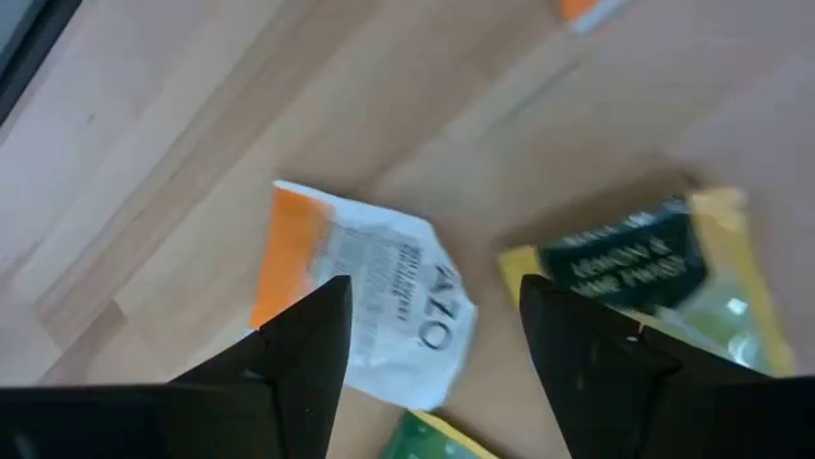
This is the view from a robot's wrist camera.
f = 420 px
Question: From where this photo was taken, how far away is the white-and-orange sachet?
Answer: about 14.1cm

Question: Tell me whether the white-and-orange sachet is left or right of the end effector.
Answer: left

